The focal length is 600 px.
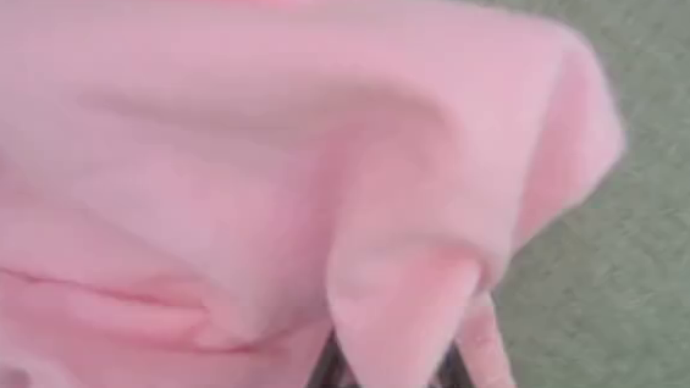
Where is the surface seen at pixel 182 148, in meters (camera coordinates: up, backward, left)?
(0.008, -0.107, 0.028)

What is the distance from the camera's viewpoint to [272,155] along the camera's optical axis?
0.11m

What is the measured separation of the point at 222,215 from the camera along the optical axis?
106 mm

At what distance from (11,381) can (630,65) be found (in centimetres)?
13.0

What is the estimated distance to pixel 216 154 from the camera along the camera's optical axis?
10.8 centimetres

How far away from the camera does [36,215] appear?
116mm

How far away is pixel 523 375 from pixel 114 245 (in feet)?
0.26

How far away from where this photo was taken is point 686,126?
110 mm

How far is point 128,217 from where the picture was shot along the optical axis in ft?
0.36

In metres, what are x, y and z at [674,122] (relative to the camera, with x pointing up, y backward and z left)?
(0.013, -0.110, -0.060)

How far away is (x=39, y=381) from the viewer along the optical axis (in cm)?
10.7

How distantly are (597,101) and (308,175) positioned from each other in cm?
5.2

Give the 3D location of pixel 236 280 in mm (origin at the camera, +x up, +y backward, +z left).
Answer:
(-15, -106, 19)

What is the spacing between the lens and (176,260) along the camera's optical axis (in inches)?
4.33

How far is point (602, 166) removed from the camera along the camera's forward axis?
10.7 cm
